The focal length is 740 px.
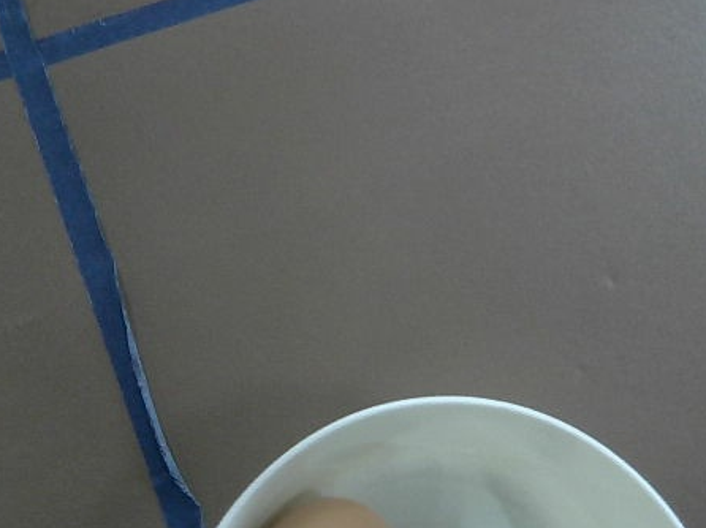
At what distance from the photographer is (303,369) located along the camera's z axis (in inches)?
8.42

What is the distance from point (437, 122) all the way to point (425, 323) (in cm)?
6.6

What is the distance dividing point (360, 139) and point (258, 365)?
7.7cm

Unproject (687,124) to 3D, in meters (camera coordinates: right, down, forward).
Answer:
(0.112, -0.047, 0.241)

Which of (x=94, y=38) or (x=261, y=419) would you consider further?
(x=94, y=38)

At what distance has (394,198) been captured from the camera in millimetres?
229

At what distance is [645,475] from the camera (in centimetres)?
21.0

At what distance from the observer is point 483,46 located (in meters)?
0.245

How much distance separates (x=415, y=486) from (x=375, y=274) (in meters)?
0.062

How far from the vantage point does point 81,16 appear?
240 millimetres

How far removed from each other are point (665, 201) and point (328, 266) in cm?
11.0

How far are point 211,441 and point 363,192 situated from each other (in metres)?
0.086

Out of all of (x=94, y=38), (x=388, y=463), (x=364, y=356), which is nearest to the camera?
(x=388, y=463)

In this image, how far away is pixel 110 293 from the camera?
21.7 cm

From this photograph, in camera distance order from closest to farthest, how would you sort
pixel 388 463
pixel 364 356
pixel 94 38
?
pixel 388 463 < pixel 364 356 < pixel 94 38

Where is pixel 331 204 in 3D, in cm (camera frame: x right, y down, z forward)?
(-0.7, -1.8, 22.7)

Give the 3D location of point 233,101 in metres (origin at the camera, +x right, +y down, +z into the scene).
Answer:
(-0.038, -0.051, 0.235)

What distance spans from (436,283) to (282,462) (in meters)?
0.081

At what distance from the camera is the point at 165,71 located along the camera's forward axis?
23.7cm

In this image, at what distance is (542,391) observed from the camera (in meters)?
0.215

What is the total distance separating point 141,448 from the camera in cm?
20.6

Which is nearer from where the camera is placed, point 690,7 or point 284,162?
point 284,162

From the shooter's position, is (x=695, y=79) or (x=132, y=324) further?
(x=695, y=79)
